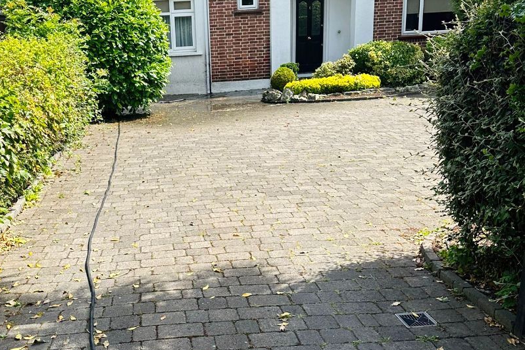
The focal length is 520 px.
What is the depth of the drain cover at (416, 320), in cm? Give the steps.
Edge pixels: (395, 314), (436, 324)
Physical size ≈ 30.0 cm
Size in pixels = sqrt((436 - 395)^2 + (324 - 314)^2) = 42 px
Depth = focal length * physical size / size in pixels = 520 * 30.0 / 42 = 371.4 cm
